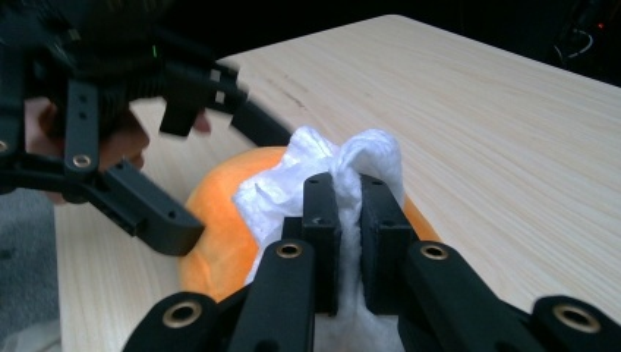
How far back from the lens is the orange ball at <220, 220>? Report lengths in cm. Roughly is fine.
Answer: Roughly 12 cm from the viewpoint.
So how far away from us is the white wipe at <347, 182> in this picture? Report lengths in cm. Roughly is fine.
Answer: Depth: 10 cm.
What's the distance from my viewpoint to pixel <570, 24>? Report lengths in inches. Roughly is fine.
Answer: I'd say 57 in.
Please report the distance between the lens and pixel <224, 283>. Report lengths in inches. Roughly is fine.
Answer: 4 in.
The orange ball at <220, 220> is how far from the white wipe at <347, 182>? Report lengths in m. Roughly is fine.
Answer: I'd say 0.05 m.
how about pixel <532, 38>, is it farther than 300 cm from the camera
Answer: No.
